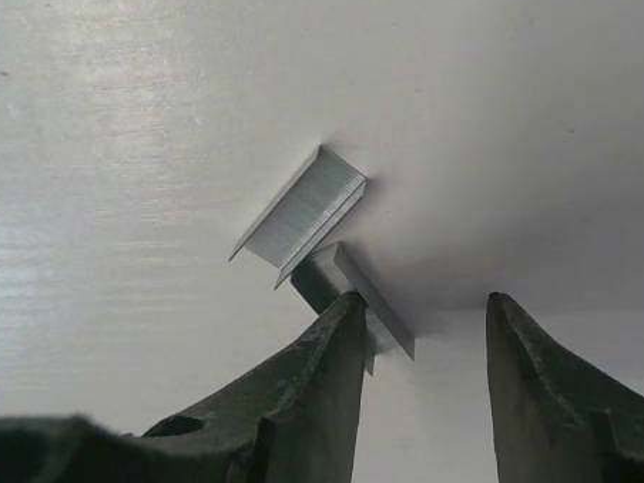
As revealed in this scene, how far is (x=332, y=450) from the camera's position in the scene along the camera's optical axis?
10.1 centimetres

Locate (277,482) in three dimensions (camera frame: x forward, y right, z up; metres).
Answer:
(0.066, -0.004, -0.025)

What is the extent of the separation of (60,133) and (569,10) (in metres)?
0.105

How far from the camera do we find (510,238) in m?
0.136

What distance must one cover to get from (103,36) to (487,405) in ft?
0.427

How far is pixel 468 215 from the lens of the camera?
0.134m

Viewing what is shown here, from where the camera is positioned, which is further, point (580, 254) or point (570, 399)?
point (580, 254)

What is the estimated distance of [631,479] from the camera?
4.3cm

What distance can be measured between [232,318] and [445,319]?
0.177 feet

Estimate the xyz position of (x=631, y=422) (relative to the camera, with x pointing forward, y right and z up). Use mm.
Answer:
(68, 37, -22)

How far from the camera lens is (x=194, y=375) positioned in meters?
0.176

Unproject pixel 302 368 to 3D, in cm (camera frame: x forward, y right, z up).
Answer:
(9.7, -0.2, -2.0)

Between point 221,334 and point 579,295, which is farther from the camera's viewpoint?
point 221,334

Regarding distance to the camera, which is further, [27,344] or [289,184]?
[27,344]

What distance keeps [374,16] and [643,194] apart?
69mm

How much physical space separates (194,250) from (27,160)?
0.128 feet

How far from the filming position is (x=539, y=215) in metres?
0.131

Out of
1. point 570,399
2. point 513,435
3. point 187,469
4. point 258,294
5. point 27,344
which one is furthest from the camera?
point 27,344

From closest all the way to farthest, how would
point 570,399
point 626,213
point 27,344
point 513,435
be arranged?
1. point 570,399
2. point 513,435
3. point 626,213
4. point 27,344

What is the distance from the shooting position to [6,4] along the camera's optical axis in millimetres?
124

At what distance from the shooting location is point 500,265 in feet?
0.461

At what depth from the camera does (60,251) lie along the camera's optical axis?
0.157 metres

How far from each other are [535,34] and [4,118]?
0.355ft
